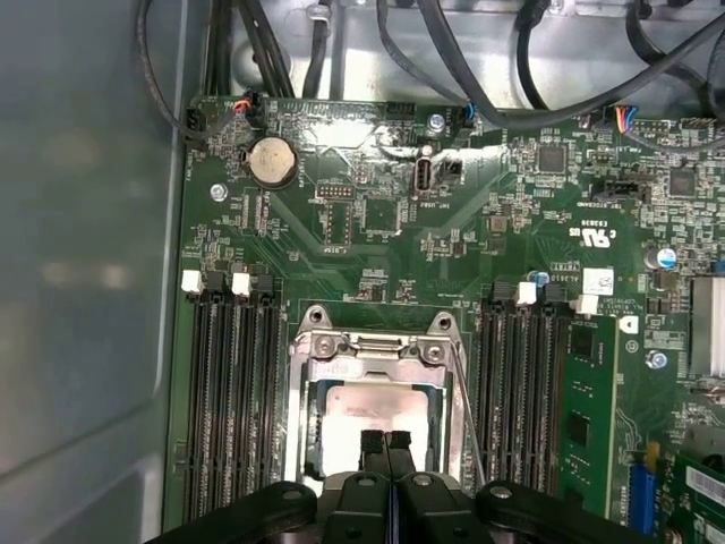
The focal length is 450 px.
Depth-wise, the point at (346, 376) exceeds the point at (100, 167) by 4.6 cm.
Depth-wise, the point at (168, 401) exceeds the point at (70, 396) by 6.1 cm.
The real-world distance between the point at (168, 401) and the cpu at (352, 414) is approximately 8.1 cm.
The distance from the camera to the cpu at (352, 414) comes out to 18.7 cm.
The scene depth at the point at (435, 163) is 19.7 cm.
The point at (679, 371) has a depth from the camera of 19.3 cm.
